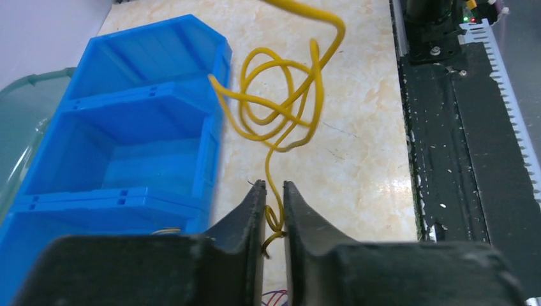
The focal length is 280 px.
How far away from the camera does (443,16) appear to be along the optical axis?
0.419 m

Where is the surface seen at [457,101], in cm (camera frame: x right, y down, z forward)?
(25.0, -7.1, 37.3)

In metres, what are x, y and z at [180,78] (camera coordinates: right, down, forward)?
(-0.186, -0.146, 0.539)

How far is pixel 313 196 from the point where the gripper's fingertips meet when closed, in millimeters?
231

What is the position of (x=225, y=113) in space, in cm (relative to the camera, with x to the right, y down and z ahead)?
(-8.4, -6.7, 47.1)

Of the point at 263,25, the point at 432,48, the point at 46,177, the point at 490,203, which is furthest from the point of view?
the point at 263,25

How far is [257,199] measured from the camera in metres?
0.113

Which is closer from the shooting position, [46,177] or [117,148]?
[46,177]

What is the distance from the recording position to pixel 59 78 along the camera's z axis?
527mm

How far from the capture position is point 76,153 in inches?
16.88

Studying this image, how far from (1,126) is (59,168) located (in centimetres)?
26.6

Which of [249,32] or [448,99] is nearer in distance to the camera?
[448,99]

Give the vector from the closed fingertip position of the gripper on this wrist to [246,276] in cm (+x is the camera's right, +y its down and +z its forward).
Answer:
(-0.6, 0.9, -8.7)

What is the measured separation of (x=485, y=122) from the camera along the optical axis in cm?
34.9

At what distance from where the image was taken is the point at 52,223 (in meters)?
0.380

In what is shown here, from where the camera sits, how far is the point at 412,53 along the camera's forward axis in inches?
16.60

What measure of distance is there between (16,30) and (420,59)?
78.7 cm

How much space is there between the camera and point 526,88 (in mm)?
358

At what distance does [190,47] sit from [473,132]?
455 millimetres

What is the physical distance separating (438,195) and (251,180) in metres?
0.245

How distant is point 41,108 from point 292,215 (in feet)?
2.312

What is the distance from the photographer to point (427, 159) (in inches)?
13.87

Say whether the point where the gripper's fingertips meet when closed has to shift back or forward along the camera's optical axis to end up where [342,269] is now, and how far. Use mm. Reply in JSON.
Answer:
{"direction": "back", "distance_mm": 114}

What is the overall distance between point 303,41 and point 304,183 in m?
0.275

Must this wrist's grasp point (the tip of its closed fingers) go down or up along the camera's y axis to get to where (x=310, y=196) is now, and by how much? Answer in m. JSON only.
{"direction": "down", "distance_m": 0.039}

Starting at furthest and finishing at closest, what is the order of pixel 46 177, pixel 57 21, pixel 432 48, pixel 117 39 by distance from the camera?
pixel 57 21, pixel 117 39, pixel 432 48, pixel 46 177
